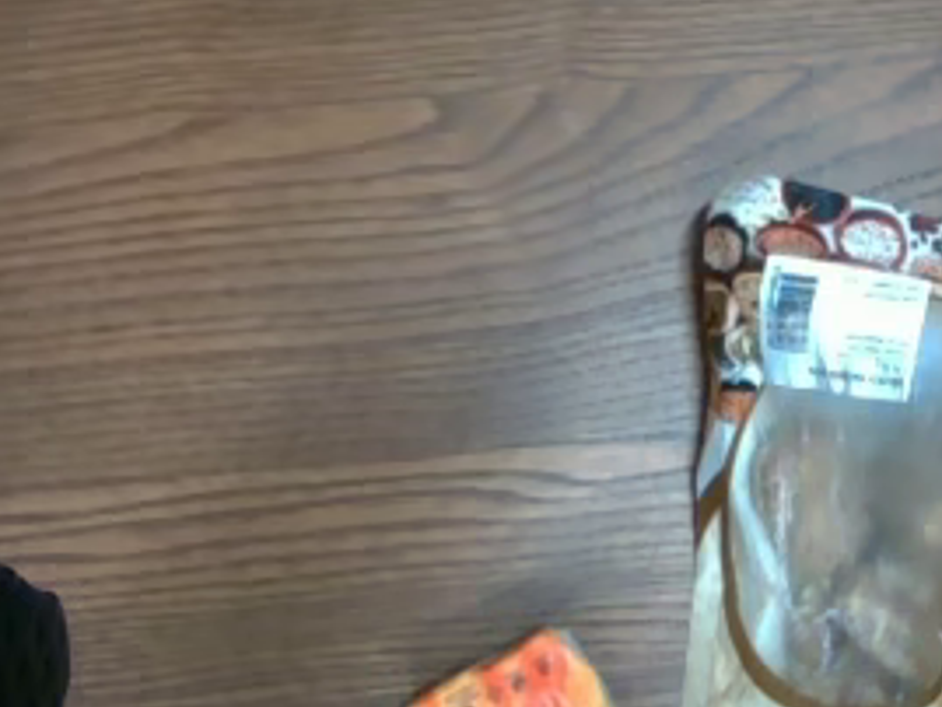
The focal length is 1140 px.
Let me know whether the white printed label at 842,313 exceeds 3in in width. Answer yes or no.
No

